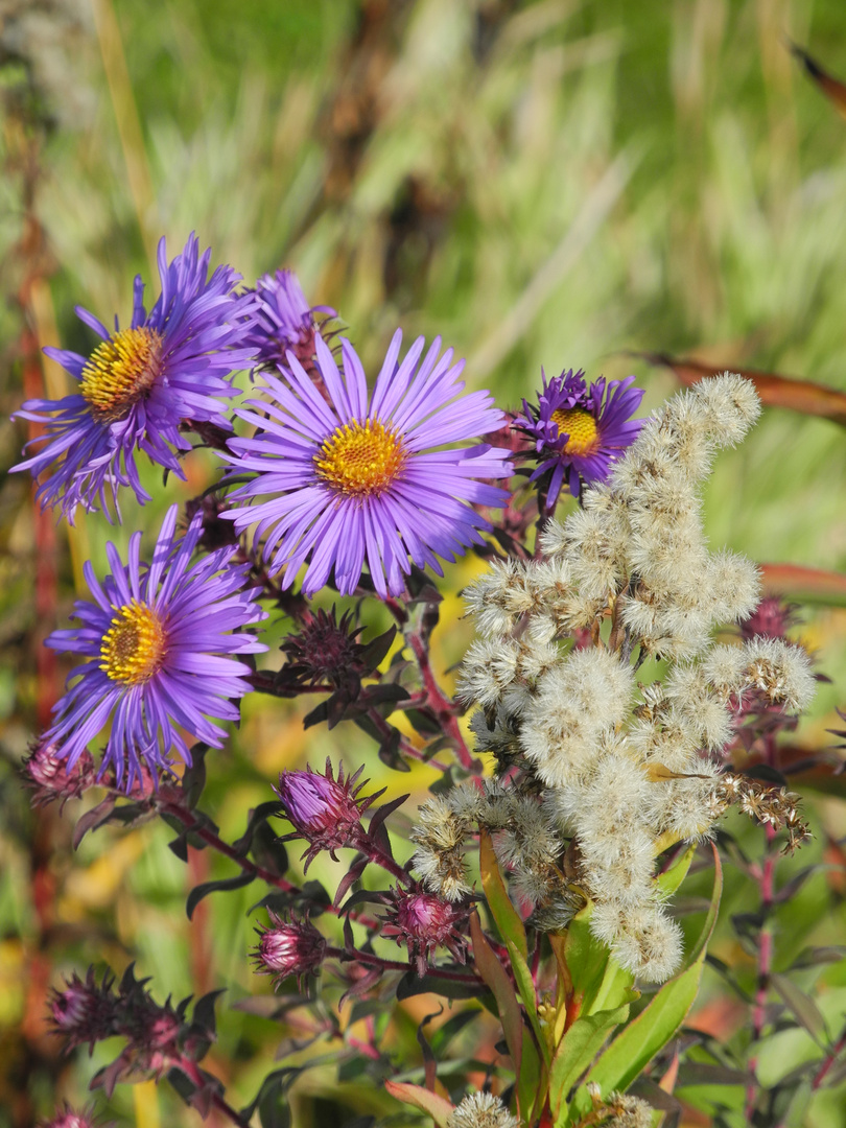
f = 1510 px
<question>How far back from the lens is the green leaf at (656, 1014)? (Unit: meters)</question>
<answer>About 0.193 m from the camera.</answer>
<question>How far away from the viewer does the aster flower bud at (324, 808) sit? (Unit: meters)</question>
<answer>I'd estimate 0.200 m.</answer>
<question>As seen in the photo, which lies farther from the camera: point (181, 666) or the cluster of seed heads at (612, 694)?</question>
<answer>Farther: point (181, 666)</answer>
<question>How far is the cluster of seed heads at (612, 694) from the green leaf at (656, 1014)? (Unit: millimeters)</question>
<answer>My estimate is 43 mm.</answer>
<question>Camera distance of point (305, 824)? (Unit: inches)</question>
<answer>Roughly 7.8 in from the viewpoint.</answer>
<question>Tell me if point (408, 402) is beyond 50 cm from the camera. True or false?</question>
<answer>false</answer>
